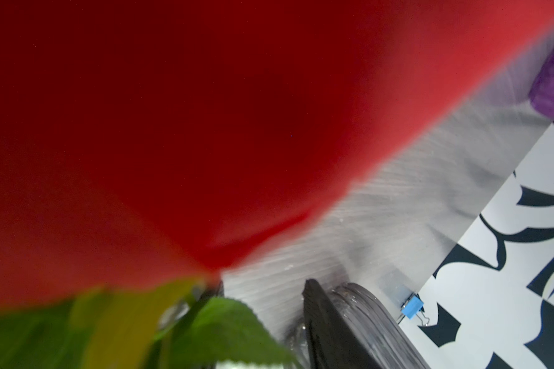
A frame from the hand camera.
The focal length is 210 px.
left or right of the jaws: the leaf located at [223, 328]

left

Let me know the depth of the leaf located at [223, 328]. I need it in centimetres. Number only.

7.3

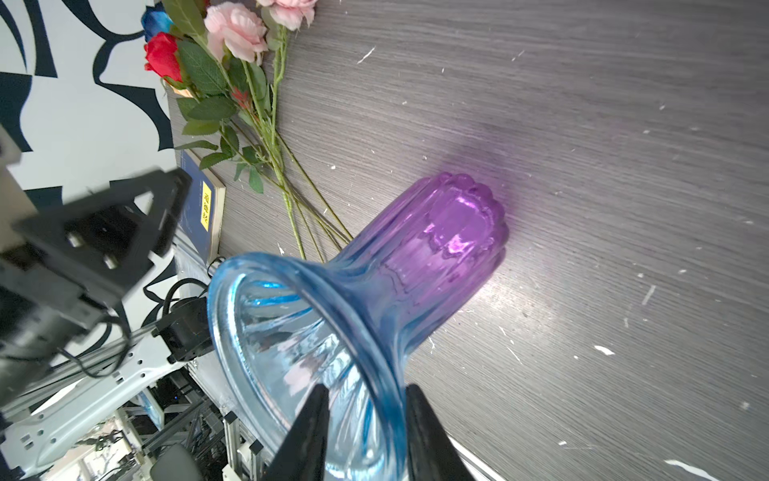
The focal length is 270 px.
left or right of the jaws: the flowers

left

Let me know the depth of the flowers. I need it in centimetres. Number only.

30.4

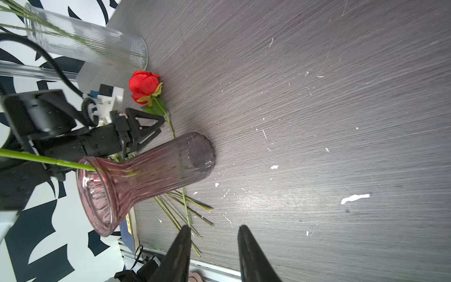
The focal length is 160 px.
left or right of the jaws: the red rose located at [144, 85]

left

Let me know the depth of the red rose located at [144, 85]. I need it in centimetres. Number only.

37.9

